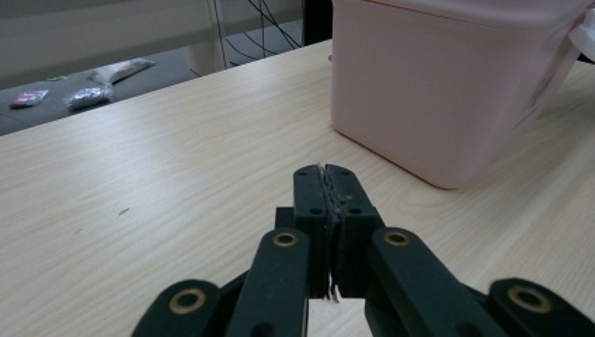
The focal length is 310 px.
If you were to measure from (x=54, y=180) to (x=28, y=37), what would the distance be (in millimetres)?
1263

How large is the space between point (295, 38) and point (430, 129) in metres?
1.753

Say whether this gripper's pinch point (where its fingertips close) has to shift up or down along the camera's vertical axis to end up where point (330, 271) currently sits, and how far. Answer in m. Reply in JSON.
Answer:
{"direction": "down", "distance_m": 0.021}

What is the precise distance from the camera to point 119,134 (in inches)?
12.85

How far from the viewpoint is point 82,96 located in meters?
1.700

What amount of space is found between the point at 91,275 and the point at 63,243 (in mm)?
43

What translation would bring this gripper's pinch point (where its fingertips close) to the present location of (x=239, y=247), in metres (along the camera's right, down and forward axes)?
(-0.050, 0.047, 0.099)

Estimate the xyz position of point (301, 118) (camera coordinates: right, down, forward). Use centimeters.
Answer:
(0.4, -5.7, 34.6)

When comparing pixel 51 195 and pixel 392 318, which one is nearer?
pixel 392 318

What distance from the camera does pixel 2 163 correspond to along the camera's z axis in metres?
0.293

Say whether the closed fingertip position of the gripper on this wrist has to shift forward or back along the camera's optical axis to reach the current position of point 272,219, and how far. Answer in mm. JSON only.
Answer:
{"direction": "forward", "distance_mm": 117}

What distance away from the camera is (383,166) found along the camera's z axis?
27.8 cm

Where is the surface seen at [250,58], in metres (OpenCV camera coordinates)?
(-0.313, -0.740, 2.031)

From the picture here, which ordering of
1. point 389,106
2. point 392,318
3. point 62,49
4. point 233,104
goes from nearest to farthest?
1. point 392,318
2. point 389,106
3. point 233,104
4. point 62,49

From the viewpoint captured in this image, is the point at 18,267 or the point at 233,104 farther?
the point at 233,104

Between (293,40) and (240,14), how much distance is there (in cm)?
38.2

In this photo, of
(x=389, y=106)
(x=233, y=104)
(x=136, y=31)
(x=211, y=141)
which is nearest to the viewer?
(x=389, y=106)

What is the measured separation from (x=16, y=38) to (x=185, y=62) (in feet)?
3.576

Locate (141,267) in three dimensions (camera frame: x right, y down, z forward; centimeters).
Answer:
(-10.4, 6.6, 20.2)

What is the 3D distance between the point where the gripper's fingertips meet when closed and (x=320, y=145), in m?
0.195

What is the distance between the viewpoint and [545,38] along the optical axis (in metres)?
0.181

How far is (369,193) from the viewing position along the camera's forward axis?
9.92 inches

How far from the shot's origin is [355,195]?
0.289 ft

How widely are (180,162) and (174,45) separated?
1364 millimetres

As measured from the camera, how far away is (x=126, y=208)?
24.3 cm

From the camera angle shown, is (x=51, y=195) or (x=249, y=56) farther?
(x=249, y=56)

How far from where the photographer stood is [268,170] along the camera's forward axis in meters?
0.276
